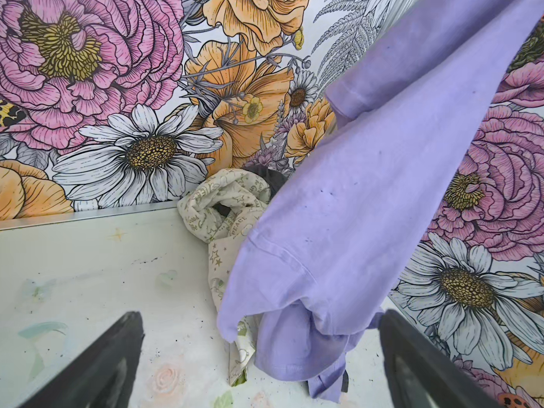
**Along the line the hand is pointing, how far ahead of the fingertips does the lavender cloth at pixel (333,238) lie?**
Around 13.9 cm to go.

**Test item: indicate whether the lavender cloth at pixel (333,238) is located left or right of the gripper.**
Right, I think.

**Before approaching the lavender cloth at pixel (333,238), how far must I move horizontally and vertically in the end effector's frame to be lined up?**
Go 7.2 cm right and 7.3 cm down.

